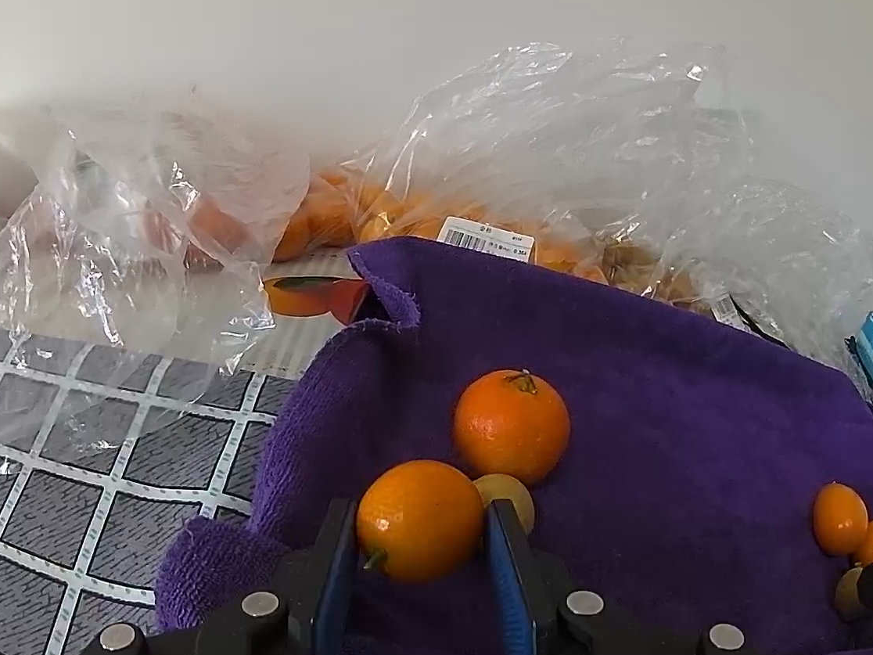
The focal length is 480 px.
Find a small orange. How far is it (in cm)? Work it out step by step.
Location: (421, 516)
Endpoints: (356, 521), (483, 521)
Span in pixels = 483 - 356 = 127 px
Physical span ≈ 2.8 cm
Depth = focal length · physical span / span in pixels = 480 · 2.8 / 127 = 10.6 cm
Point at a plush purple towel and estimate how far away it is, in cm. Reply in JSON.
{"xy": [708, 438], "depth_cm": 21.5}
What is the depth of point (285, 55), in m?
0.291
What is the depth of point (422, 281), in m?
0.235
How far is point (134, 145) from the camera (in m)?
0.210
